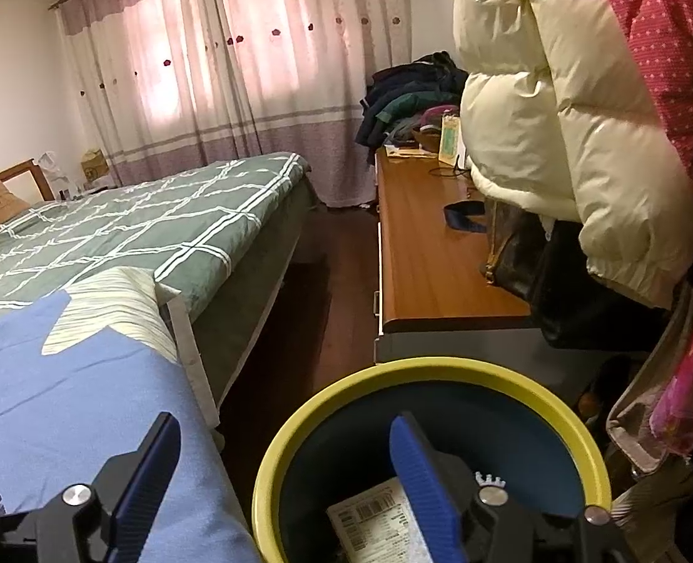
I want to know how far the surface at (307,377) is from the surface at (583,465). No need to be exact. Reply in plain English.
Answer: Around 1.3 metres.
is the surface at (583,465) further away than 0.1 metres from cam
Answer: Yes
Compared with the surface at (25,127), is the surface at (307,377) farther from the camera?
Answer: No
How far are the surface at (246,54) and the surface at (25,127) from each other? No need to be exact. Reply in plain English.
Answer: About 1.9 metres apart.
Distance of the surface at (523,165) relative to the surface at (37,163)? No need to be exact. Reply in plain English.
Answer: About 3.3 metres apart.
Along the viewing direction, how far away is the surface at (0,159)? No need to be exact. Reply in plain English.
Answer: Looks like 1.9 metres.
